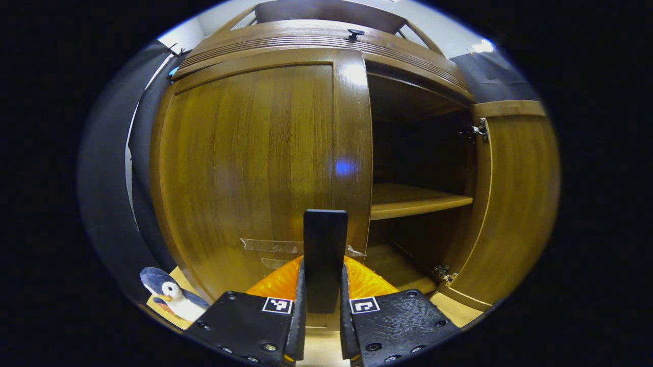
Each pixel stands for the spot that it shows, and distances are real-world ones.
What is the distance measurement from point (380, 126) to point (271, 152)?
48.9 centimetres

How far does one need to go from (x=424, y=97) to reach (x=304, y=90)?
233 millimetres

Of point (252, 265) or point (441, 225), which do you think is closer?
point (252, 265)

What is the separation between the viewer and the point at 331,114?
0.144 m

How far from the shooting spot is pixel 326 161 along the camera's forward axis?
15.0 cm

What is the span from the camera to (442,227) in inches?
12.29

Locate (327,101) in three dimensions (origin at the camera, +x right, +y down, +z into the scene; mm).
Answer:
(3, -95, 142)

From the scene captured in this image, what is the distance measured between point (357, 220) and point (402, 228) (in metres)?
0.436

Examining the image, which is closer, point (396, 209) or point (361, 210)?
point (361, 210)

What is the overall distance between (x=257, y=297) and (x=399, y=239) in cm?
56.2

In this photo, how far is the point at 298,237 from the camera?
15.7 cm

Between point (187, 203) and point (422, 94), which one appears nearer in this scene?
point (187, 203)

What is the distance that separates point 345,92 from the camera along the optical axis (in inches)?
5.47

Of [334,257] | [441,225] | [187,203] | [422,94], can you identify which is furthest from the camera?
[441,225]

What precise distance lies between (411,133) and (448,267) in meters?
0.442

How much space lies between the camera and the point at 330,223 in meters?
0.124

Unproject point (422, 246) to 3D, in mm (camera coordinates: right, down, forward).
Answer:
(282, 200, 381)

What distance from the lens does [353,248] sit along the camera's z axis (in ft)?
0.515

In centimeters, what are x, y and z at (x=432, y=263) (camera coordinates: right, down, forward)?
(28.9, 23.5, 31.8)

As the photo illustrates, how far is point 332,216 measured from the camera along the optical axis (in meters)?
0.124

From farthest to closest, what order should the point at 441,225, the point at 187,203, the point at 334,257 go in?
the point at 441,225 > the point at 187,203 > the point at 334,257

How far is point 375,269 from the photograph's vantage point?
41.4 cm

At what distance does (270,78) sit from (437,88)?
263 mm
